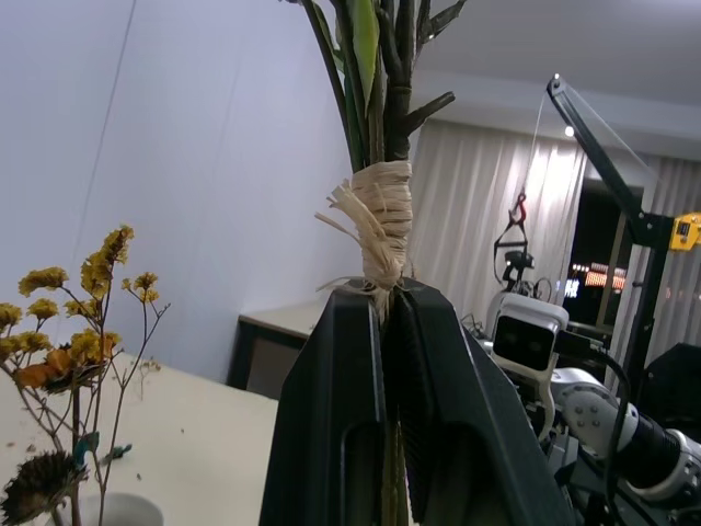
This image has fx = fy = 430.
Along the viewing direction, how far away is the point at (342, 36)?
The point at (342, 36) is at a depth of 10.5 centimeters.

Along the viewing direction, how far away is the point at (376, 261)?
The point at (376, 261) is at a depth of 9.6 centimeters.

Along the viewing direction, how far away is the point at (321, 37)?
The point at (321, 37) is at a depth of 11.8 centimeters.

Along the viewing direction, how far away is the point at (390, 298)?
The point at (390, 298) is at a depth of 9.1 centimeters.

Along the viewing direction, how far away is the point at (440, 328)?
The point at (440, 328) is at a depth of 7.3 centimeters.

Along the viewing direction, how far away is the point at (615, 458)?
The point at (615, 458) is at a depth of 34.6 centimeters.

